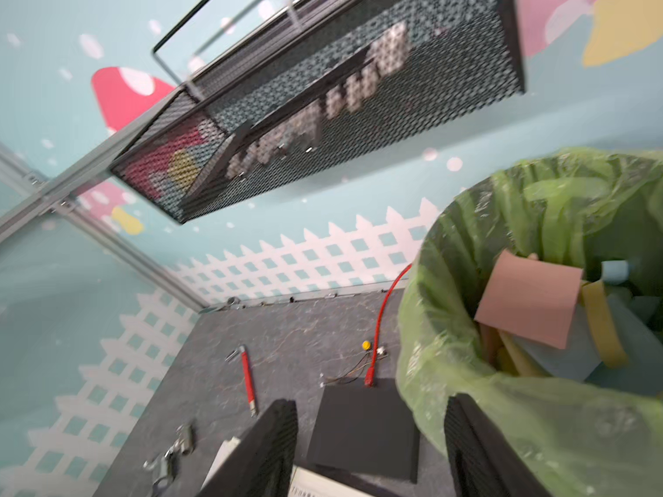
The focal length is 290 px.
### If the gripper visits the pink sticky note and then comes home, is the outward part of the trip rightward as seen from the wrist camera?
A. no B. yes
B

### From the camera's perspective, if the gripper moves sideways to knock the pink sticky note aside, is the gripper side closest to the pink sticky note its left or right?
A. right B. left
A

